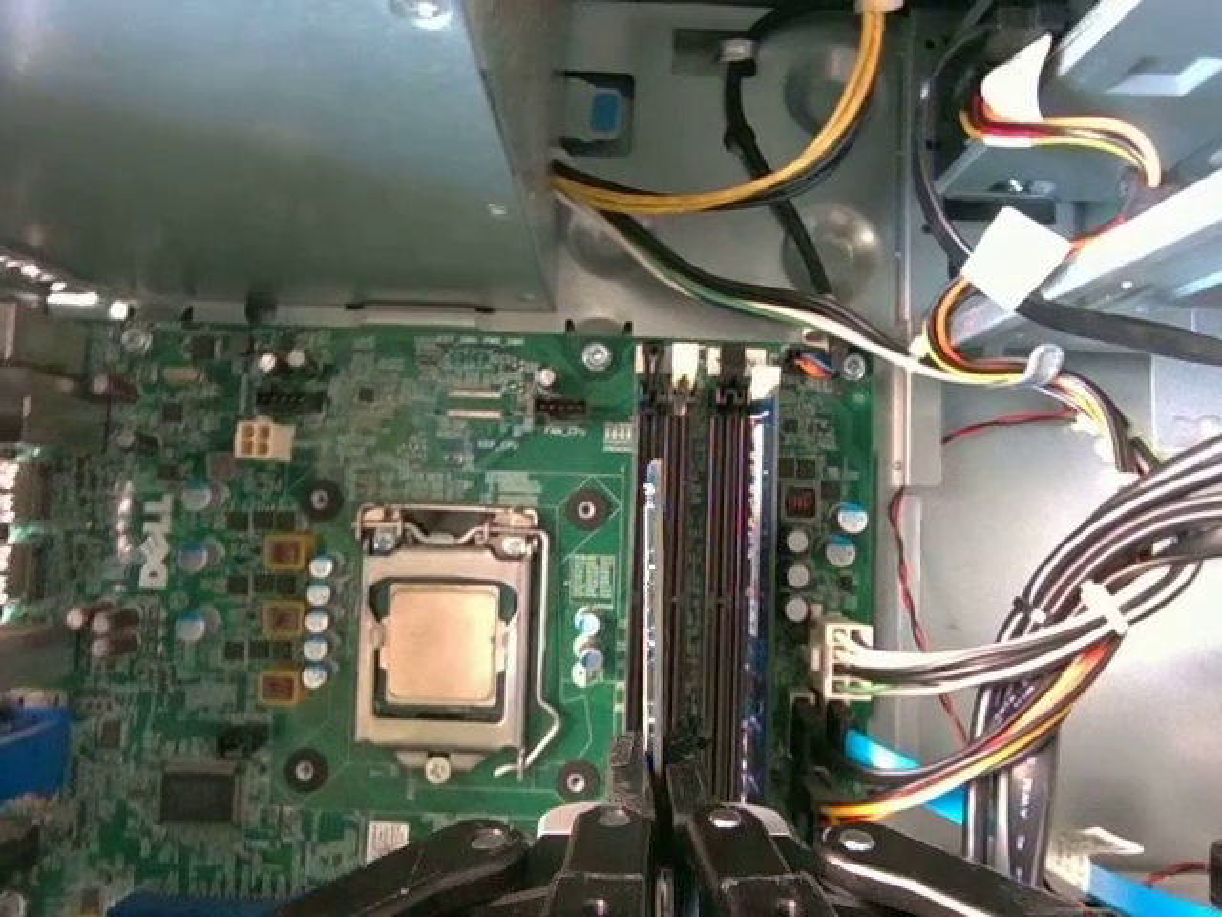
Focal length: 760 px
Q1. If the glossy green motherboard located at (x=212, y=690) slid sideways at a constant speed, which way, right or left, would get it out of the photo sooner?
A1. left

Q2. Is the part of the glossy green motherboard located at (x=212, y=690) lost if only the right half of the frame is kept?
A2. yes

